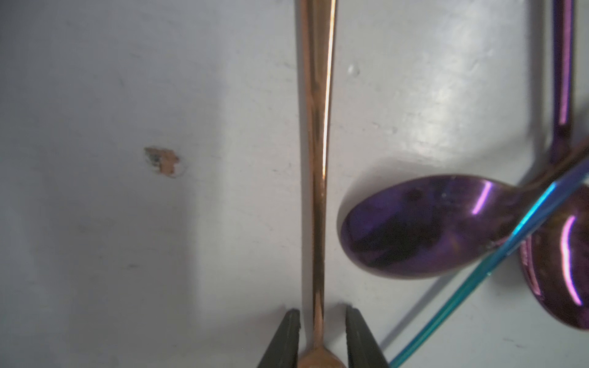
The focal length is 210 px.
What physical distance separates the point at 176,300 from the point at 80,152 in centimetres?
6.6

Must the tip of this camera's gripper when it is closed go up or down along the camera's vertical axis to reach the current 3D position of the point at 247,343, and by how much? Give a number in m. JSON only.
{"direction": "down", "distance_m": 0.019}

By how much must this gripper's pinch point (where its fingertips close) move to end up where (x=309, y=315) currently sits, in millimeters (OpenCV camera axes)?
(-2, 1, 0)

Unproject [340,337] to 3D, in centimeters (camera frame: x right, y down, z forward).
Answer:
(1.3, 6.3, 10.0)

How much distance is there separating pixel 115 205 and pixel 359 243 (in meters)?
0.10

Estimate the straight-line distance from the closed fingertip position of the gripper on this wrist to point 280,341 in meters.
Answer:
0.02

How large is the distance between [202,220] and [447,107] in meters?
0.10

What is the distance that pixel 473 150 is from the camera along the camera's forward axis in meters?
0.07

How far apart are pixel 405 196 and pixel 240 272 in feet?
0.24

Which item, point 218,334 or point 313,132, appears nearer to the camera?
point 313,132

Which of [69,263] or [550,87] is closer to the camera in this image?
[550,87]

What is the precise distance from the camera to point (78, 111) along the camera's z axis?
0.223ft

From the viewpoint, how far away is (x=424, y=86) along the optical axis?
0.06 meters

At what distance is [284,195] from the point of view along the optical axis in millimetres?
78

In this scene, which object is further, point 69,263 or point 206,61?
point 69,263

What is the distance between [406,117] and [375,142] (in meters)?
0.01

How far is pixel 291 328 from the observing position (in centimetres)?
8.4

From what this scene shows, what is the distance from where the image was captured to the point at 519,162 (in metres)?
0.07

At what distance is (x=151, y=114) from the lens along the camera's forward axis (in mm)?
69

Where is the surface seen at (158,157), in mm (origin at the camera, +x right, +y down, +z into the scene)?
(-55, -13, 73)

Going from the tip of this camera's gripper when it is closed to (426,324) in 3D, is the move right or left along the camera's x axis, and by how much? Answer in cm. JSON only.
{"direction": "right", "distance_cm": 5.5}

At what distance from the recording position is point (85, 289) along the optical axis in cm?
9.2

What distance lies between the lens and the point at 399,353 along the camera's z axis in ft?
0.36

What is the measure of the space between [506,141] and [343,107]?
0.06 metres

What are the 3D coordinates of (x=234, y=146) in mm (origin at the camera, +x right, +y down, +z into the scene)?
(-27, -17, 72)
